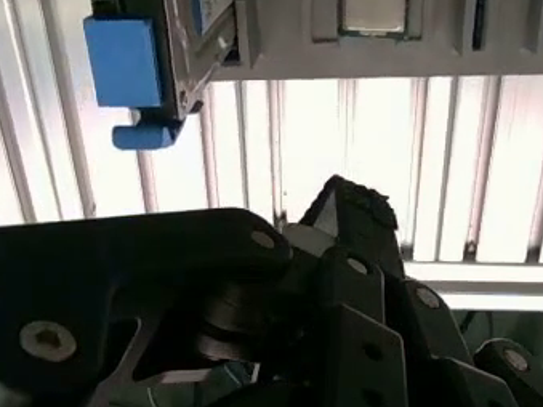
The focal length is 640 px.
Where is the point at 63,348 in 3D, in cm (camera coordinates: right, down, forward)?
(-2.4, 1.7, 7.3)

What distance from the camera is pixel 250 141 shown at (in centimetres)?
37.7

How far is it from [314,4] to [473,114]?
10.9cm

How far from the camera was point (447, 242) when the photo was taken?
392mm

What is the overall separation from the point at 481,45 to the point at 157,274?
26.1 cm

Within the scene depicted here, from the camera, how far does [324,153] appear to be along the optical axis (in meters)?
0.376

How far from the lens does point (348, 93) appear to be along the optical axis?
36.0cm

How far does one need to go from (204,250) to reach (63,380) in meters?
0.037

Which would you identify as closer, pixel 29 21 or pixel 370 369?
pixel 370 369

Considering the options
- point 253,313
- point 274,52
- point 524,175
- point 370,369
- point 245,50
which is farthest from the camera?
point 524,175

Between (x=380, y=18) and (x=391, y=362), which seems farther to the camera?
(x=380, y=18)

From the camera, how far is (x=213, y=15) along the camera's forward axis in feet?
0.843

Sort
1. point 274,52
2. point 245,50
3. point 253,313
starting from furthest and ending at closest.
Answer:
point 274,52, point 245,50, point 253,313

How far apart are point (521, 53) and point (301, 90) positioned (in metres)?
0.118

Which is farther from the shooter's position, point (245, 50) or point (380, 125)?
point (380, 125)

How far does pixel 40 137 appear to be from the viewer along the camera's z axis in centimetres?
39.1

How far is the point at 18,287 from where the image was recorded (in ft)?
0.258

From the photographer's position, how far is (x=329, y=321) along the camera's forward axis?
9.6 centimetres

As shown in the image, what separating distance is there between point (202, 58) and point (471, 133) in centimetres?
18.6

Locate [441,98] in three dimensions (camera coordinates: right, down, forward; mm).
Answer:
(95, -58, 354)

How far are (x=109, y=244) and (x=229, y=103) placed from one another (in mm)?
282

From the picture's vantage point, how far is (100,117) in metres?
0.381

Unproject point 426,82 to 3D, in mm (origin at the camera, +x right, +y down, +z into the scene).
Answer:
(86, -66, 352)
